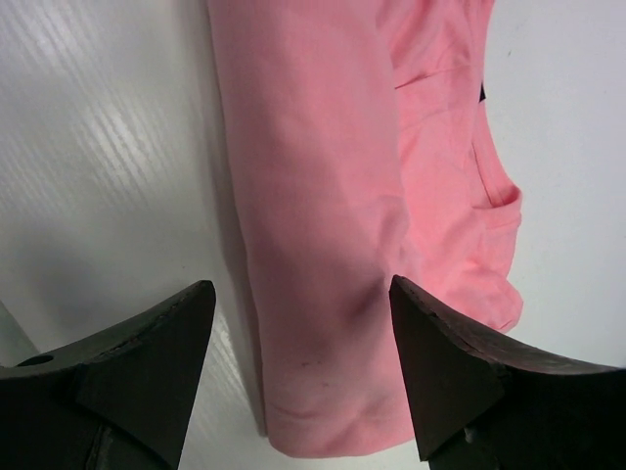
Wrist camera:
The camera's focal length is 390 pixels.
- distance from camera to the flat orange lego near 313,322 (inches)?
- Not in this picture.
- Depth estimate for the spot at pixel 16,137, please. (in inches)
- 5.1in.
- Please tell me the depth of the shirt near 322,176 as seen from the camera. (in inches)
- 5.8in.
